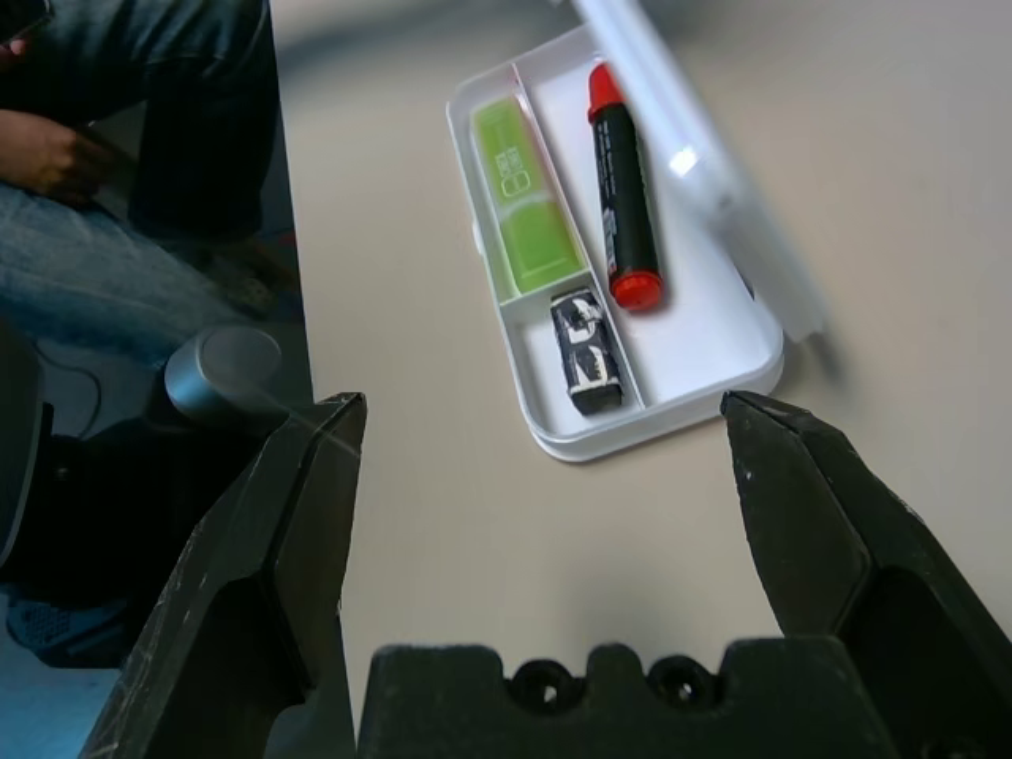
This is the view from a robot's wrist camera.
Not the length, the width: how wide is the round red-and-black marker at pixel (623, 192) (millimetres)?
~17 mm
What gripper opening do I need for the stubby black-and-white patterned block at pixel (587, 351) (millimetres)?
~18 mm
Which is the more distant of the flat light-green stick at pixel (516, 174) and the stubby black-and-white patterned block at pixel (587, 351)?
the flat light-green stick
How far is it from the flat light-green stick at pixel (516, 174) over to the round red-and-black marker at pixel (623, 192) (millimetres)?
~53 mm
